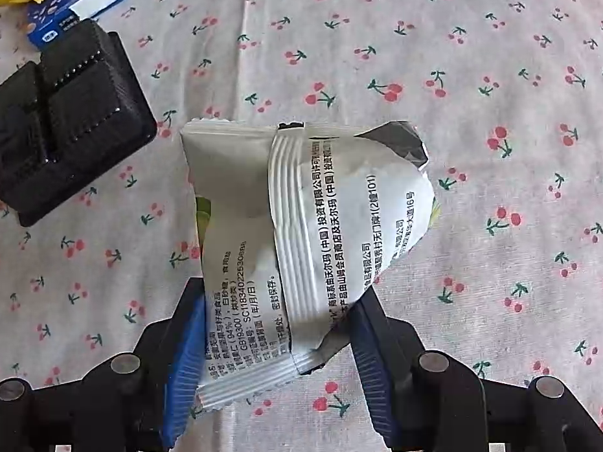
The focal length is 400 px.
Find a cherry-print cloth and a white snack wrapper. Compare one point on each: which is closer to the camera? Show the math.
Cherry-print cloth: pixel (588, 252), depth ≈ 15.3 cm
White snack wrapper: pixel (304, 212), depth ≈ 10.4 cm
Depths: 10.4 < 15.3
Closer: white snack wrapper
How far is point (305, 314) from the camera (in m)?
0.104
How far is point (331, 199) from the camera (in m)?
0.104
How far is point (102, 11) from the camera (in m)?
0.283
